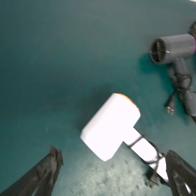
- measured fingertip distance to the white hair dryer at (110, 127): 0.11 m
